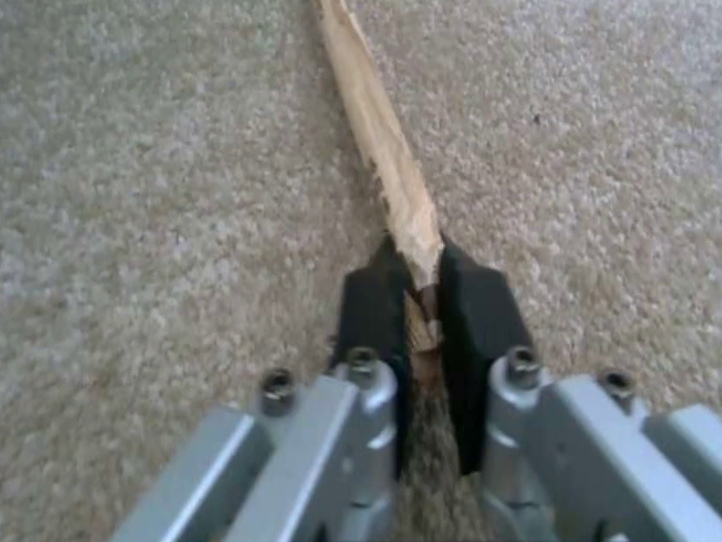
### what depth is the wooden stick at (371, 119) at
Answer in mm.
147 millimetres

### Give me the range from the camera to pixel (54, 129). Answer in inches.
6.3 inches

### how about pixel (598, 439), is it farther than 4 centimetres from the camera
yes

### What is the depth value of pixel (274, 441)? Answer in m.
0.078 metres

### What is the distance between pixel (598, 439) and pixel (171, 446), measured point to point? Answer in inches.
3.8 inches

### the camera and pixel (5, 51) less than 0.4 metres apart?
yes

